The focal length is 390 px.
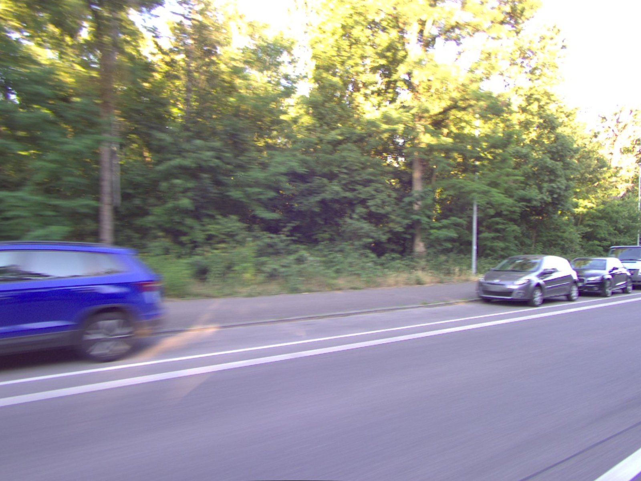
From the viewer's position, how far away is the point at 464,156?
69.8 feet

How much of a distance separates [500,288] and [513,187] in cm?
1376

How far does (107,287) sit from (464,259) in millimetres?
18384

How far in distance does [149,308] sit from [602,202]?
34.7 metres

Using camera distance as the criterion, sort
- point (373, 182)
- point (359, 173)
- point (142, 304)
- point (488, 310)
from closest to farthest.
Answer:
point (142, 304) → point (488, 310) → point (373, 182) → point (359, 173)

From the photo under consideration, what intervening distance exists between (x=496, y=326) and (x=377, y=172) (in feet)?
38.5

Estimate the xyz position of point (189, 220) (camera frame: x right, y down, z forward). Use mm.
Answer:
(-4653, -695, 13770)

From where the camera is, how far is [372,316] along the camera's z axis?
894 centimetres

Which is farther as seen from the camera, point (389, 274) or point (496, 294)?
point (389, 274)

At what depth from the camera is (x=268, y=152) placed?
15713mm

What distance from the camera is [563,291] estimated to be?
533 inches

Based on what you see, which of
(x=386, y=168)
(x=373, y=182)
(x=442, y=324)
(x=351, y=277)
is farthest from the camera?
(x=386, y=168)

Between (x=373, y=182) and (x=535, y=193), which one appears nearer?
(x=373, y=182)

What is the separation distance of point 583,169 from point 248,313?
32.3m

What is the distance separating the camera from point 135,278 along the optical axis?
554 cm

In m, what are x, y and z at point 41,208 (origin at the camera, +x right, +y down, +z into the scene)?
(-7.60, -0.84, 10.33)

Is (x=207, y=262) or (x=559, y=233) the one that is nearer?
(x=207, y=262)

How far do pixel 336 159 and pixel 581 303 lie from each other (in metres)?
10.8

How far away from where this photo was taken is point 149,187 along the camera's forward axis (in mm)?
14014

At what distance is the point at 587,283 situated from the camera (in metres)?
15.0

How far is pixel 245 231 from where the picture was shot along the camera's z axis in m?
15.1

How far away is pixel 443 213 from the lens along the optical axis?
2310 centimetres

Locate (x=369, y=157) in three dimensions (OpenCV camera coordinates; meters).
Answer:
(2.29, -3.73, 18.71)
